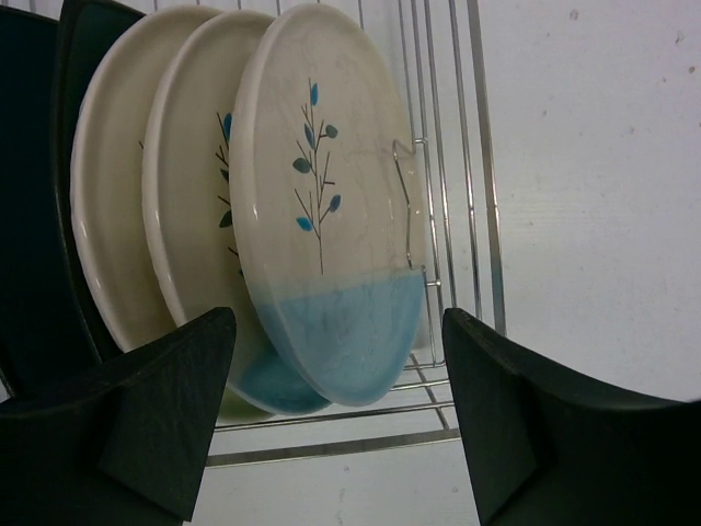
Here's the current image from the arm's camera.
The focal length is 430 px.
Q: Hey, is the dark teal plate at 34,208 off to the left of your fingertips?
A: yes
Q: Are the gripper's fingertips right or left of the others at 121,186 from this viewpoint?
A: right
